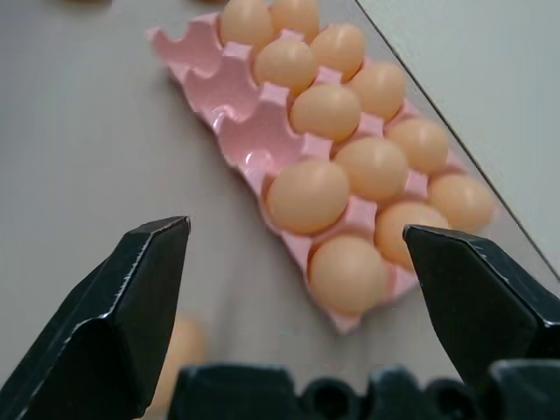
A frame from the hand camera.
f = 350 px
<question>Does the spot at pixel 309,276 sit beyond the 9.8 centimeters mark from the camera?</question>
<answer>yep</answer>
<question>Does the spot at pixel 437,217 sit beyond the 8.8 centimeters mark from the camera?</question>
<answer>yep</answer>
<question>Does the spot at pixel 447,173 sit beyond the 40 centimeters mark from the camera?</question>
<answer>nope</answer>
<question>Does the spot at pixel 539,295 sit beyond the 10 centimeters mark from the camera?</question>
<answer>nope</answer>
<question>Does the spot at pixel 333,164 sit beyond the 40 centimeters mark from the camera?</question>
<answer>nope</answer>
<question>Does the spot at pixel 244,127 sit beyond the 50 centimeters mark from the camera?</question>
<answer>nope</answer>
